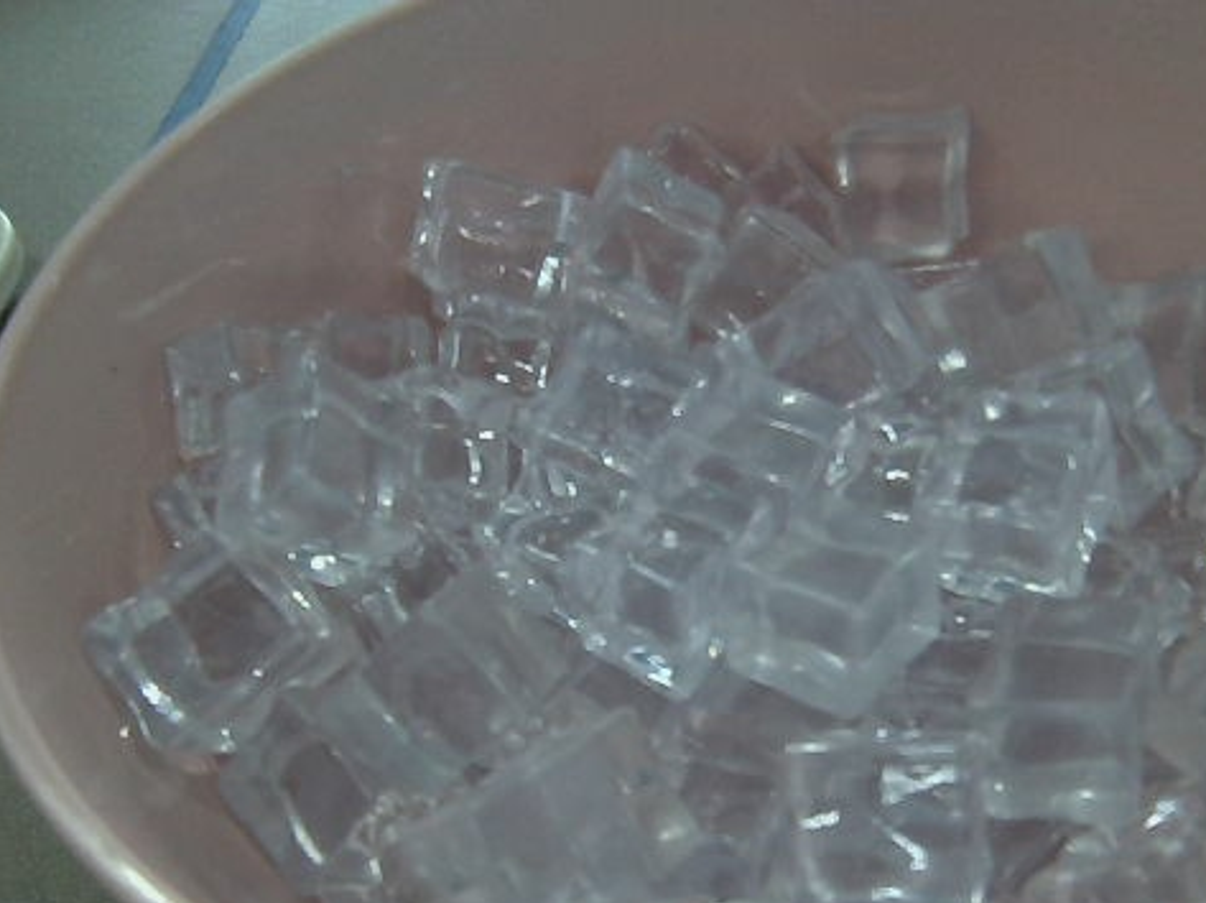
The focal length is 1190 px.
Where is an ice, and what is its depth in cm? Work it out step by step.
Position in the image: (901, 164)
Endpoints: (899, 113), (912, 257)
Size in the image = √((912 − 899)² + (257 − 113)²) = 145 px
True size ≈ 2.6 cm
Depth = focal length × true size ÷ size in the image = 1190 × 2.6 ÷ 145 = 21.3 cm
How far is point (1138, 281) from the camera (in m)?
0.21
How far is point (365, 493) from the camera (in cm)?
17.8
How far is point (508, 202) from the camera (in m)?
0.20
